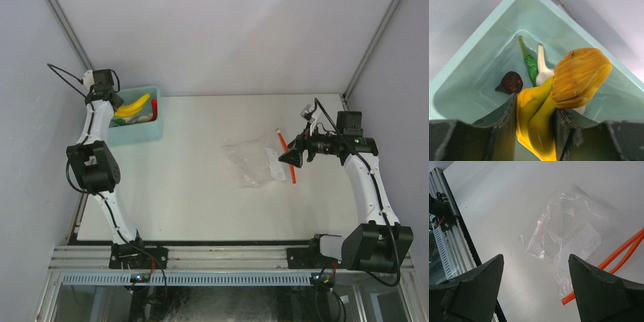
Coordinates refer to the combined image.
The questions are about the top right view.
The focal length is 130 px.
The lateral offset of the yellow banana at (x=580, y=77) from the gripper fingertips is 3.0 centimeters to the right.
